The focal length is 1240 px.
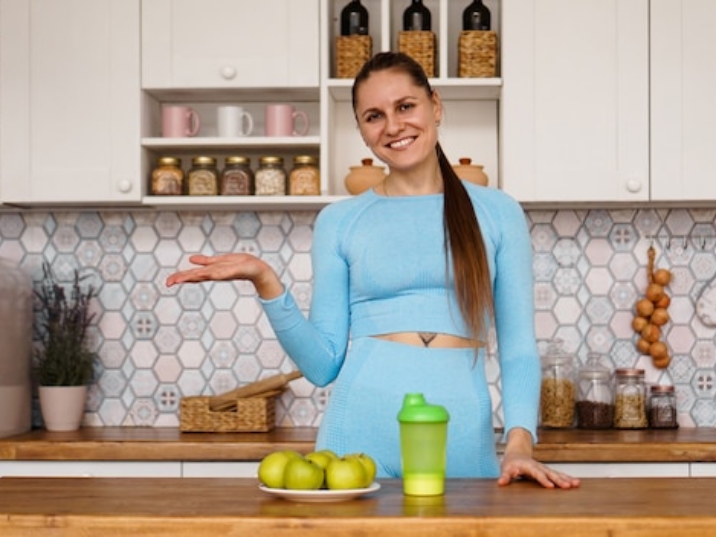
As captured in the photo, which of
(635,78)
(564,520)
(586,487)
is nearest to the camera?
(564,520)

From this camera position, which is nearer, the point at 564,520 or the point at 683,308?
the point at 564,520

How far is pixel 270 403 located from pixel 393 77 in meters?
1.68

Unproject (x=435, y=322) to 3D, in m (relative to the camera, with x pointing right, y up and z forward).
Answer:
(0.14, -0.10, 2.30)

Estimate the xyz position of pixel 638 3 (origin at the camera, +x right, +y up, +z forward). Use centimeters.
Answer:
(81, 76, 355)

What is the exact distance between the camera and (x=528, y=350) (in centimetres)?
227

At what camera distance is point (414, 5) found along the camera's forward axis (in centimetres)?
370

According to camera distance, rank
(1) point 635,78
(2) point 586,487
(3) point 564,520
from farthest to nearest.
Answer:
1. (1) point 635,78
2. (2) point 586,487
3. (3) point 564,520

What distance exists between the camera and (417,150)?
2303 millimetres

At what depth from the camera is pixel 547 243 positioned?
3.92 meters

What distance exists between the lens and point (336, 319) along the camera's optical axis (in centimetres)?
240

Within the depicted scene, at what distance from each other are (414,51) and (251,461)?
127cm

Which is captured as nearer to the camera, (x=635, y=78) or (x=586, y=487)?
(x=586, y=487)

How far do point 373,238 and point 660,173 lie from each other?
4.81ft

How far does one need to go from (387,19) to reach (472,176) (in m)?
0.52

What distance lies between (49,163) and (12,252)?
50 cm

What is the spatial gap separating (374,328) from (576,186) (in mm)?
1391

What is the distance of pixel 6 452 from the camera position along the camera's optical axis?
3.45 m

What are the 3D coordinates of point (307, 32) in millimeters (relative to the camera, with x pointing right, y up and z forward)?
(-146, 682, 3600)

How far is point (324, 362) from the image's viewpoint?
239 cm

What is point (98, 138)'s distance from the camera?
3.65 meters

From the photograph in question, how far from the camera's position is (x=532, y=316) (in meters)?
2.30

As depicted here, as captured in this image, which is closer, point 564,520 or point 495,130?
point 564,520
